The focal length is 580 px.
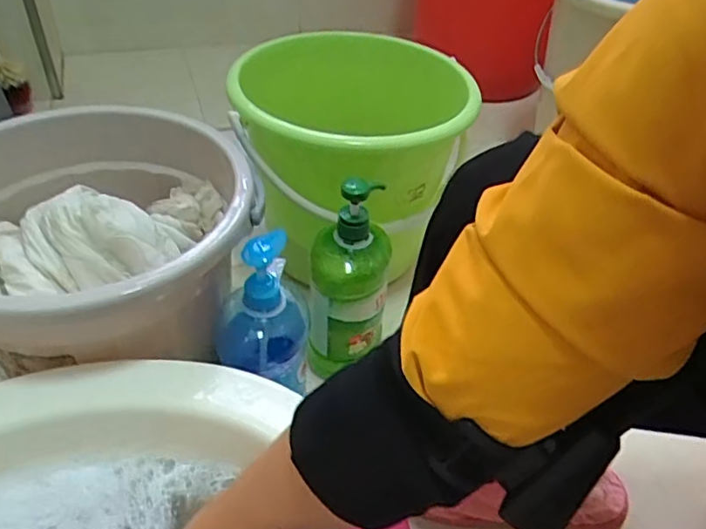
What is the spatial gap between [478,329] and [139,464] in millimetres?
356

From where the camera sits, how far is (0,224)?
23.01 inches

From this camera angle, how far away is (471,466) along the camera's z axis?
27.5 centimetres

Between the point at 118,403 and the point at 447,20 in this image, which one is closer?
the point at 118,403

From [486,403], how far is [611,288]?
75 millimetres

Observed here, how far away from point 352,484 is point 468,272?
143mm

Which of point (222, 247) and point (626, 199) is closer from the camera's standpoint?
point (626, 199)

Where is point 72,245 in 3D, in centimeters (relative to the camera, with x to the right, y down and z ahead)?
(-26.8, -1.8, 55.5)

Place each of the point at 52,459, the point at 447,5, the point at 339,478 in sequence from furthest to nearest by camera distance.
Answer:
the point at 447,5, the point at 52,459, the point at 339,478

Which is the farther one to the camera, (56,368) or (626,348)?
(56,368)

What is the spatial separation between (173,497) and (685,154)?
437mm

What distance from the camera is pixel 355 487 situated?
1.050 ft

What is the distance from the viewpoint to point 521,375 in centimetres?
24.8

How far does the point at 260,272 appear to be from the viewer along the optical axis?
54.3cm

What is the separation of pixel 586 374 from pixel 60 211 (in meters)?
0.506

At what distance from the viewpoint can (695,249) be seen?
20.8cm

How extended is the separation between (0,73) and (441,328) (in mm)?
1066

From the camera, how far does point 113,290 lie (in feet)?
1.461

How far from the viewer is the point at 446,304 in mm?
269

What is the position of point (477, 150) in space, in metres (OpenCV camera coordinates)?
(0.242, -0.223, 1.136)

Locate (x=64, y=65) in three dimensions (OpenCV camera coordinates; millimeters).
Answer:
(-588, -405, 1183)

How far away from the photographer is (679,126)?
197mm

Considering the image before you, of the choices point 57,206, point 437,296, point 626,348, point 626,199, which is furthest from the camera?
point 57,206
